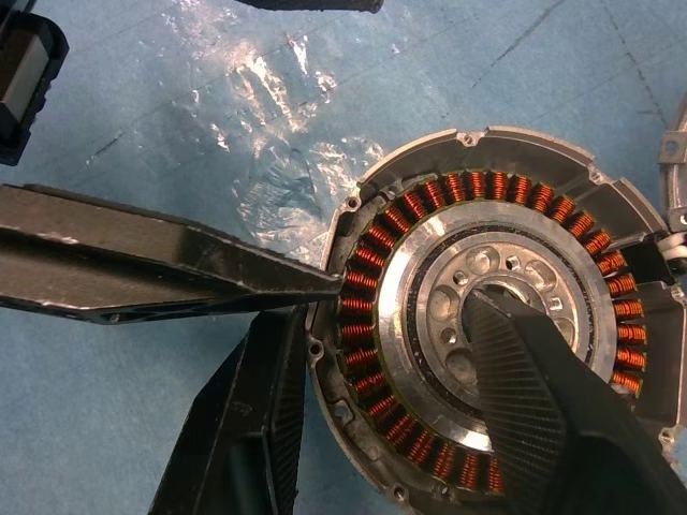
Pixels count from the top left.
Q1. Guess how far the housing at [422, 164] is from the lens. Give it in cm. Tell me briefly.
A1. Somewhere near 11.8 cm.

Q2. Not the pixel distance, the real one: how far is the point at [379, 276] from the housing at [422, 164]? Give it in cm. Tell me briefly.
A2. 3.4 cm or so.

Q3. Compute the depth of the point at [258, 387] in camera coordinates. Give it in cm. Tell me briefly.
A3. I'd say 6.9 cm.

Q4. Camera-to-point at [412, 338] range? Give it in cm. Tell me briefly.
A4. It's 10.9 cm away.

